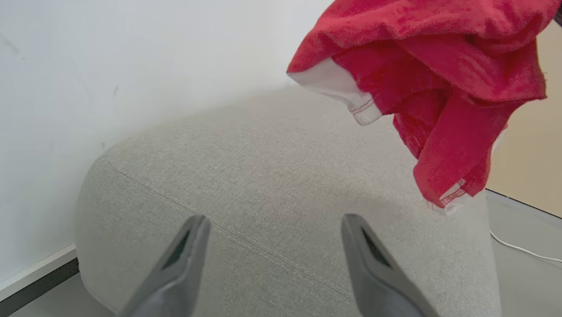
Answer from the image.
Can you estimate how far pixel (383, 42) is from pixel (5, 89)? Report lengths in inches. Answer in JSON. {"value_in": 17.8}
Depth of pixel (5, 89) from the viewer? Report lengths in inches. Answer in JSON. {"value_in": 15.8}
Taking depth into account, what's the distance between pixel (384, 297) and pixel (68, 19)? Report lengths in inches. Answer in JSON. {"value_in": 21.3}
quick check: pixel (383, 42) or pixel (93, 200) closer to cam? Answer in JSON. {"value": "pixel (383, 42)"}
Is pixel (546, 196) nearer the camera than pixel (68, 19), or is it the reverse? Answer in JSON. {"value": "pixel (68, 19)"}
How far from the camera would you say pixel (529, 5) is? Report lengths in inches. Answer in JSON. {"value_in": 7.7}
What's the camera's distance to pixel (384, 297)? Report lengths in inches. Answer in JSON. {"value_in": 2.9}
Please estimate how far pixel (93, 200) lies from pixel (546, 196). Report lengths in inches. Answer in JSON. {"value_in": 64.1}
